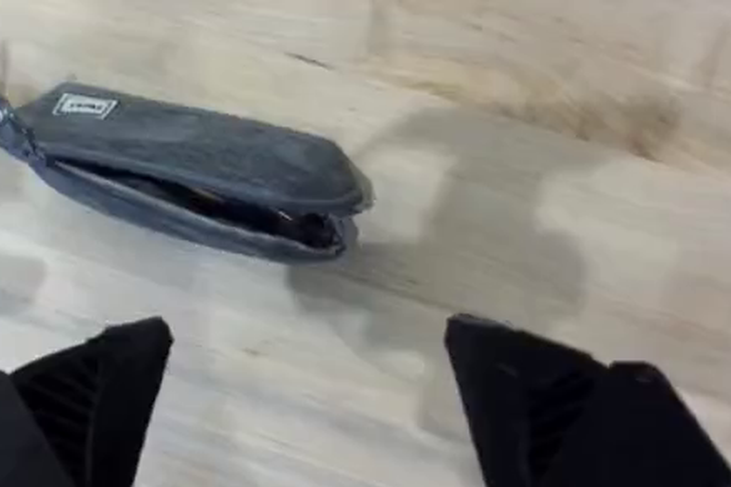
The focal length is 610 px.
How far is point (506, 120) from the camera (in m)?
0.40
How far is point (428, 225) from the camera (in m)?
0.42
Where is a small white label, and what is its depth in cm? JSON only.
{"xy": [74, 105], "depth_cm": 38.7}
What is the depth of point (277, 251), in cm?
37.7
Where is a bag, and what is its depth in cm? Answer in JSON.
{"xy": [241, 184], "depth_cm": 34.0}
